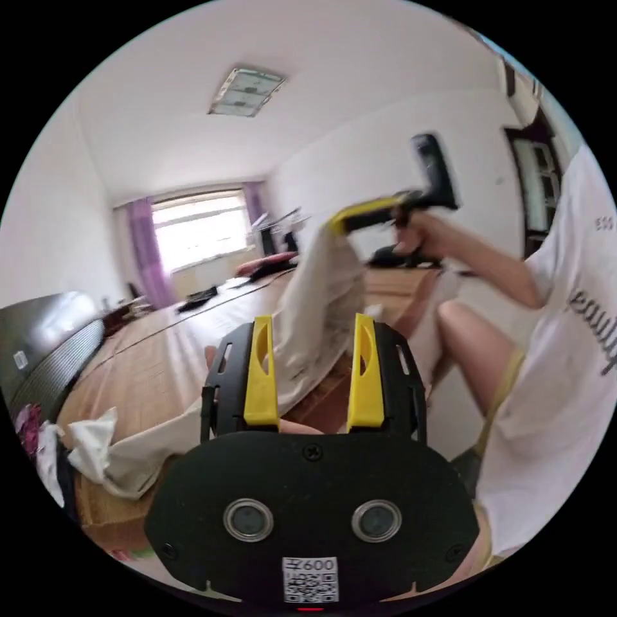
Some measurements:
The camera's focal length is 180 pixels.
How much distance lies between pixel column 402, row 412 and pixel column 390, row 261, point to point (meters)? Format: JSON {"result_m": 1.16}
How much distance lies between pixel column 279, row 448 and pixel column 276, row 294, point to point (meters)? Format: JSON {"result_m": 1.16}
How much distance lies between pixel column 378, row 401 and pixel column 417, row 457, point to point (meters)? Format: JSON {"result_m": 0.03}
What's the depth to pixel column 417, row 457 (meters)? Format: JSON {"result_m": 0.04}
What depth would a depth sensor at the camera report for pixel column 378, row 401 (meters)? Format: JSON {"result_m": 0.07}
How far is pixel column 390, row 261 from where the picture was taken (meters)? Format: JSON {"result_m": 1.06}
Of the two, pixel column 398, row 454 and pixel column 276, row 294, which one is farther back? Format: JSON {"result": "pixel column 276, row 294"}
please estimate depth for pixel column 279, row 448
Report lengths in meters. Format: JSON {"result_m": 0.05}
